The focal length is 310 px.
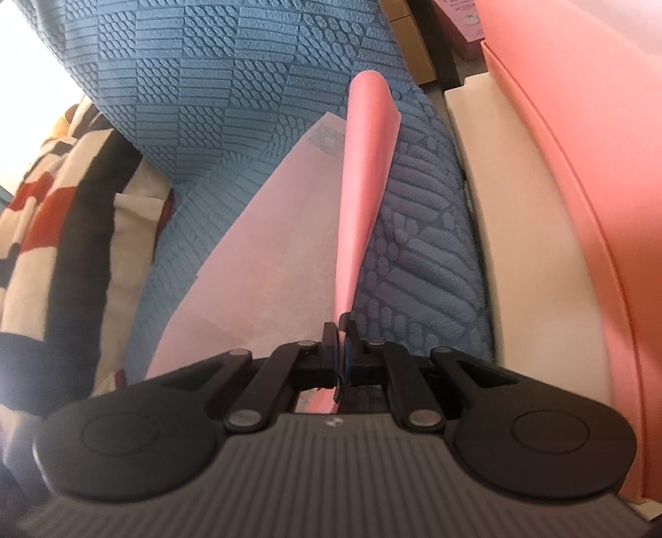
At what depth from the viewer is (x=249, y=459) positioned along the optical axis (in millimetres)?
45

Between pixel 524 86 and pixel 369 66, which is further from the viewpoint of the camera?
pixel 369 66

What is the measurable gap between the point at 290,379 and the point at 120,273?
35.5cm

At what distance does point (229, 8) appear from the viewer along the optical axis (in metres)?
0.195

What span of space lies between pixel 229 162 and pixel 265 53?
0.492ft

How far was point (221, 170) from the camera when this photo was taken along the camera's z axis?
0.355 m

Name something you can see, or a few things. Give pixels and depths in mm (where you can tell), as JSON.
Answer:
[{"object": "pink box", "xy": [579, 165], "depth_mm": 111}, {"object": "pink sheet", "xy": [364, 165]}, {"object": "blue cover", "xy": [206, 83], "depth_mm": 267}, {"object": "tissue", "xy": [265, 265]}, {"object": "white foam slab", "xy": [496, 206], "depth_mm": 170}]

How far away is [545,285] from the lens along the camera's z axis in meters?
0.136

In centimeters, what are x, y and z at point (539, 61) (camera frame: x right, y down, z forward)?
(10.9, -10.7, 11.0)

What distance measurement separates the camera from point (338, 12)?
0.638ft

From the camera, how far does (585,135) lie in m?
0.095

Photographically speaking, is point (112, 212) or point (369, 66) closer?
point (369, 66)

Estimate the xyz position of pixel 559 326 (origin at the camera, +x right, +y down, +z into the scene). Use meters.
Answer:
(0.114, 0.033, 0.123)

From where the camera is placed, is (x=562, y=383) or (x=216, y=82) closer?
(x=562, y=383)

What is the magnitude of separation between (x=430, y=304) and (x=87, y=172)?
1.418 ft

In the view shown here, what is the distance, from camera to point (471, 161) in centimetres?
19.3

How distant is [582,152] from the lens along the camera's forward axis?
0.103 meters

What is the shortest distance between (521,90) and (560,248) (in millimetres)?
113
